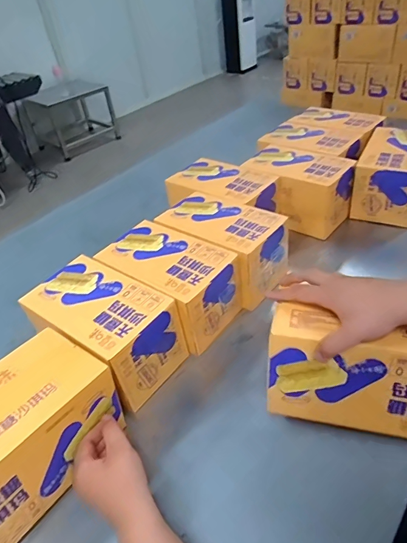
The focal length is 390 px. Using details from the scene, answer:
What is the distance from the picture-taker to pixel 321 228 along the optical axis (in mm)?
848

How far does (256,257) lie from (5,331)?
527mm

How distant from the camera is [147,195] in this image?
1.03m

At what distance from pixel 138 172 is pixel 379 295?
0.74 m

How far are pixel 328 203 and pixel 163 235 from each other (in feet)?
1.18

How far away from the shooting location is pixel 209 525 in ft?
1.50

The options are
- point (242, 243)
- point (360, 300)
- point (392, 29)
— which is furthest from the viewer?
point (392, 29)

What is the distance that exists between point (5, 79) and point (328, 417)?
2614mm

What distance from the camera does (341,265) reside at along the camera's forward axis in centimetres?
87.3

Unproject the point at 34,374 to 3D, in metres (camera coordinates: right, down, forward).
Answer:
(-0.211, 0.129, 0.488)

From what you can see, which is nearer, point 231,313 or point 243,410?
point 243,410

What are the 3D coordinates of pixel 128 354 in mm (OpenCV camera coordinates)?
(-102, 113, 528)

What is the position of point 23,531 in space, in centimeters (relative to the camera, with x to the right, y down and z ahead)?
(-20.9, 30.1, 45.0)

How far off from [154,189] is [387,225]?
583mm

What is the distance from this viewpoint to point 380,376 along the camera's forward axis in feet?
1.46

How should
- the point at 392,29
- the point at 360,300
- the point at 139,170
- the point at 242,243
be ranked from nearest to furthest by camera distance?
the point at 360,300, the point at 242,243, the point at 139,170, the point at 392,29

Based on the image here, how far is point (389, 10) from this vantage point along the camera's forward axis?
1404mm

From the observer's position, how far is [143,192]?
1.03m

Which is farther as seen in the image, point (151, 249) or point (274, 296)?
point (151, 249)

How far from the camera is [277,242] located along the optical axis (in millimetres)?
697

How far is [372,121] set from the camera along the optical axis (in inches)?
38.42

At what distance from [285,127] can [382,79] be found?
2.802 ft

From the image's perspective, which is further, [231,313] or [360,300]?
[231,313]
